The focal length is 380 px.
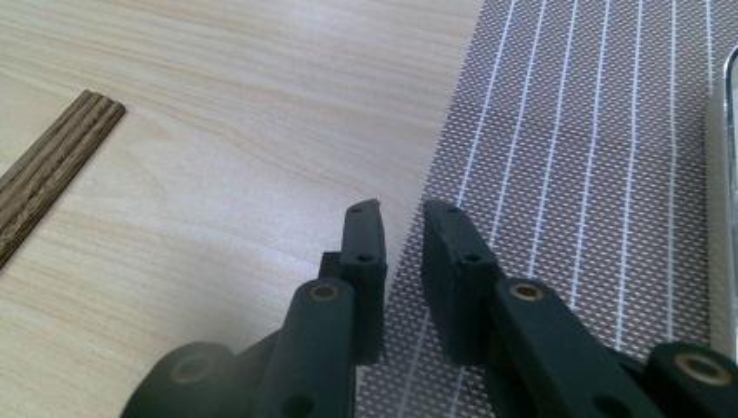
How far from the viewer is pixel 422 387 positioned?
0.329ft

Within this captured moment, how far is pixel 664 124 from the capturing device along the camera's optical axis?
13.1cm

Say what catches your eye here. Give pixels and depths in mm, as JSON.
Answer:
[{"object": "placemat", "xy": [564, 131], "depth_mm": 132}]

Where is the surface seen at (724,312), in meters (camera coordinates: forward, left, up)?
(0.098, -0.093, -0.027)

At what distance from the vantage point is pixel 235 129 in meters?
0.143

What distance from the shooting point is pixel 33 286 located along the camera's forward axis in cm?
11.9

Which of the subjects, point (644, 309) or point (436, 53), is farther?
point (436, 53)

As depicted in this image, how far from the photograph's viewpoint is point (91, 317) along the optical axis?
0.114 meters

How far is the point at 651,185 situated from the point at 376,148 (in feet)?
0.298

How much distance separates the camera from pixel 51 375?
0.352 ft

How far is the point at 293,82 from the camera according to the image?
15.1 centimetres

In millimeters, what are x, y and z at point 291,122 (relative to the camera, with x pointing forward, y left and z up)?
(142, 29, 32)

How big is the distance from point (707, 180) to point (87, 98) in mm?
223

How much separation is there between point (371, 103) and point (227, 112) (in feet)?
0.184

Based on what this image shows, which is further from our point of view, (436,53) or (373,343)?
(436,53)

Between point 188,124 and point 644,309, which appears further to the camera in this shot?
point 188,124

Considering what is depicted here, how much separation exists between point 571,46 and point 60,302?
0.669 ft

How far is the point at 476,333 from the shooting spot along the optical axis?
0.075 meters
